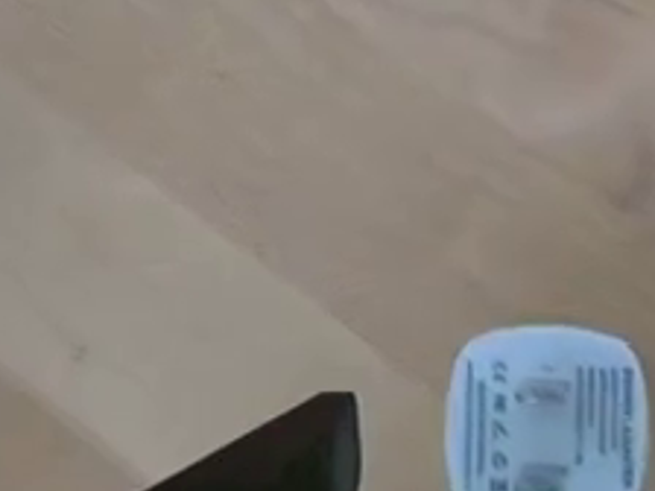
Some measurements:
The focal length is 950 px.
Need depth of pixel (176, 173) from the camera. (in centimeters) 18.9 centimeters or so.
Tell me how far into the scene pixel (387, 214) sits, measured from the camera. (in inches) Close to 7.0 inches.
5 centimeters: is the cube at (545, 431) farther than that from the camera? Yes.
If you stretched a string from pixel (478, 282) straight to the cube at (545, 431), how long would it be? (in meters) Roughly 0.048 meters.
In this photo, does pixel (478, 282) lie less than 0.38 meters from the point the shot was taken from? Yes.
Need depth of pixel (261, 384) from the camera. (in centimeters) Estimated at 18.2 centimeters.
